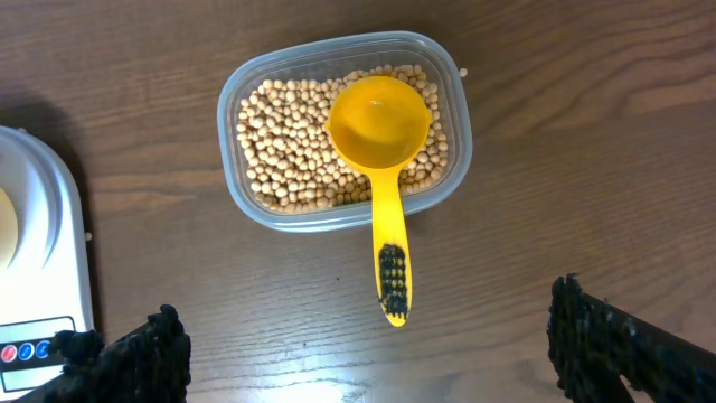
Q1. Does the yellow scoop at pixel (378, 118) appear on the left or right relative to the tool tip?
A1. right

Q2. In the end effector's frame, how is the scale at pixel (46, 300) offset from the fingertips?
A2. 24.5 centimeters to the left, then 12.0 centimeters down, then 15.2 centimeters forward

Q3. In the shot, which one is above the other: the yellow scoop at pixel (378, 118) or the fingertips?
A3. the yellow scoop at pixel (378, 118)

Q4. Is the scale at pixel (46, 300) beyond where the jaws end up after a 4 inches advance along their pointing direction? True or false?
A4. true

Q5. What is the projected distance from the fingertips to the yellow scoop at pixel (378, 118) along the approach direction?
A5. 17.8 centimeters

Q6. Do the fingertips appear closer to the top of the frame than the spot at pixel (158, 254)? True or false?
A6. false

